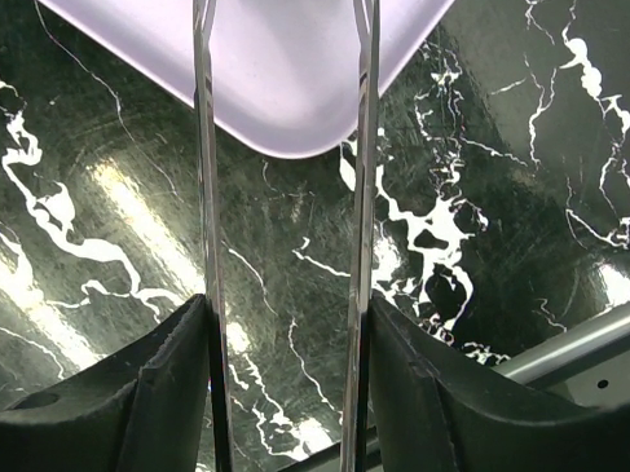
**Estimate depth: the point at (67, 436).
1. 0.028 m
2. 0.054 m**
2. 0.054 m

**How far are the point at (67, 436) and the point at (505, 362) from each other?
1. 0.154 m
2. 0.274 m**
2. 0.274 m

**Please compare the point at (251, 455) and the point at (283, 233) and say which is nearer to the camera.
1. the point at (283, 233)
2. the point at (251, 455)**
1. the point at (283, 233)

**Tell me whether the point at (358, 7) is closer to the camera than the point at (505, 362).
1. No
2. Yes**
2. Yes

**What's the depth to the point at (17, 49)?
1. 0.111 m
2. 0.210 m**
2. 0.210 m

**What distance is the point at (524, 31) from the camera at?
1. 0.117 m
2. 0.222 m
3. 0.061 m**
2. 0.222 m

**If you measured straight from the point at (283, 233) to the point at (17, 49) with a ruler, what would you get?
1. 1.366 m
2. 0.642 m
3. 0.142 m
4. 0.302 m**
3. 0.142 m

